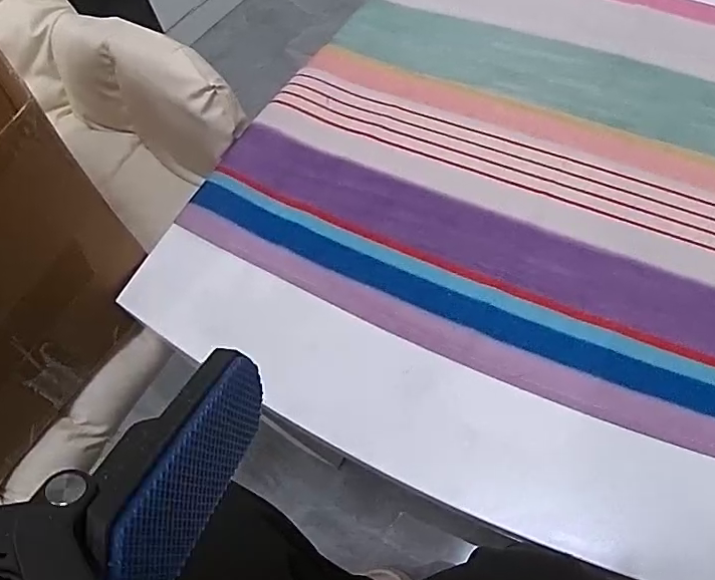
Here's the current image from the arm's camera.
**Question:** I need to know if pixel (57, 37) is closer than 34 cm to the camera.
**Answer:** no

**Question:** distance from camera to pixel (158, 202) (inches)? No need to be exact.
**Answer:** about 23 in

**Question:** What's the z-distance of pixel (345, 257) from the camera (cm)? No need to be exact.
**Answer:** about 44 cm

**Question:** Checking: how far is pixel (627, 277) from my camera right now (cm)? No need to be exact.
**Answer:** about 37 cm

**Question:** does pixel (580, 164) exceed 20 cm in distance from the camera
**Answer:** yes

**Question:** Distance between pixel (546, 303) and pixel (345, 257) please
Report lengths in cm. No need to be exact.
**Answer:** about 14 cm

